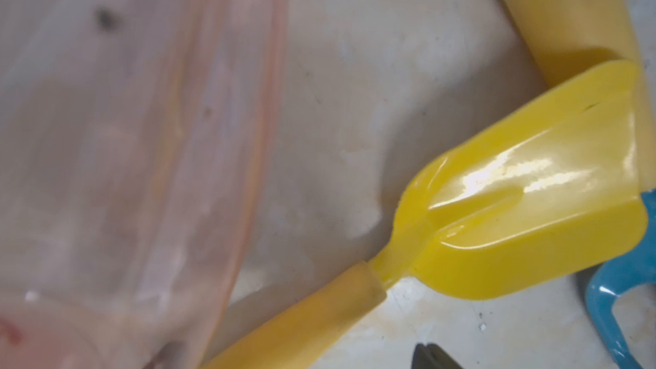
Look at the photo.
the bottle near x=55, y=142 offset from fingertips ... left: 8.0 centimeters, up: 5.9 centimeters, forward: 2.8 centimeters
